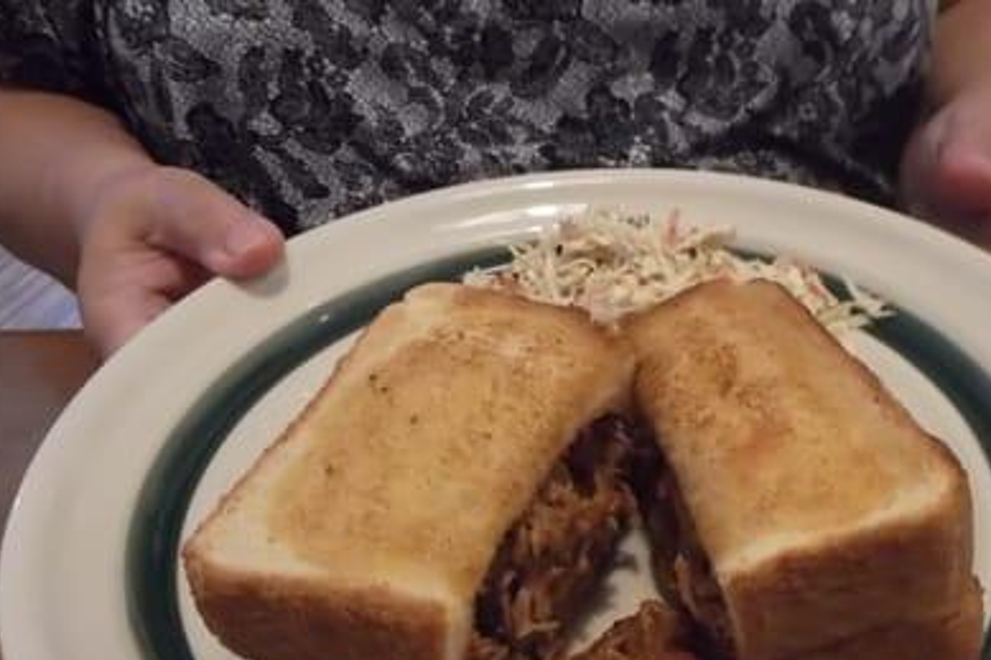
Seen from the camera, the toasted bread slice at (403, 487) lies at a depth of 455 mm.
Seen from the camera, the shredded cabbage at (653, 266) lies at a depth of 567 mm.
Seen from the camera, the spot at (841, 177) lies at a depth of 648 mm.
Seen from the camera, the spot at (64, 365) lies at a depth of 588 mm.
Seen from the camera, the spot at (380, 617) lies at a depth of 430 mm.
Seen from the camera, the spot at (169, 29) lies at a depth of 595 mm.
